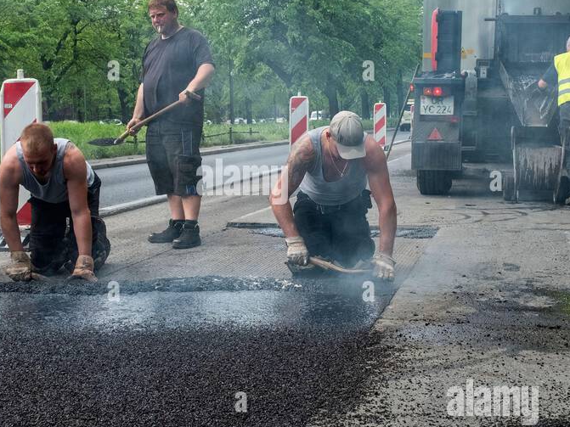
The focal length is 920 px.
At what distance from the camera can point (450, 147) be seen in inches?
487

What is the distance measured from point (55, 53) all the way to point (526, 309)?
4023 cm

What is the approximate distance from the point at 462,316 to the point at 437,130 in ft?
23.6

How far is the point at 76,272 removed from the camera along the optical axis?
6.15m

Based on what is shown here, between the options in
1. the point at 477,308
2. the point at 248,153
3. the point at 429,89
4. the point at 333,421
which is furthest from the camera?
the point at 248,153

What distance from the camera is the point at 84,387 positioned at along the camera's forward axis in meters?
3.89

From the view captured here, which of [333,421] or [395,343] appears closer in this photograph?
[333,421]

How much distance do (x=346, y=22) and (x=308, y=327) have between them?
41303 millimetres

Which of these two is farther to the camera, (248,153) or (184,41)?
(248,153)

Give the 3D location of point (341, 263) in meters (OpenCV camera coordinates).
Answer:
(0.41, 0.36, 6.66)

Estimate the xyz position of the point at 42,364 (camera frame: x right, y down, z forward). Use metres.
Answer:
(-1.13, 0.71, 4.23)

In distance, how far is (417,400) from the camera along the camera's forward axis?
3869mm

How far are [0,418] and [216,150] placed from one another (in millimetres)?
29789

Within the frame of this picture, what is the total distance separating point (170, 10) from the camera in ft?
26.3

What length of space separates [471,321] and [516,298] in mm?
802

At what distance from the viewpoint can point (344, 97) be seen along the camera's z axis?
53249 mm

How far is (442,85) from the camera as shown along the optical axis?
1225cm

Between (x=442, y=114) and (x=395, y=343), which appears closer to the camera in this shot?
(x=395, y=343)

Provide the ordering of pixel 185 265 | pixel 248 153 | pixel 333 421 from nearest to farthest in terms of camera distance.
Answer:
1. pixel 333 421
2. pixel 185 265
3. pixel 248 153

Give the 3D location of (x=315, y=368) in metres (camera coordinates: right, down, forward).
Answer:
(0.14, 0.72, 4.27)

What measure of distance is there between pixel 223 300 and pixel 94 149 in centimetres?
2185

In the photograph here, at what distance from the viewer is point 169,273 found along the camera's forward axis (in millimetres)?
6792

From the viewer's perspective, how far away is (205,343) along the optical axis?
4.66 m
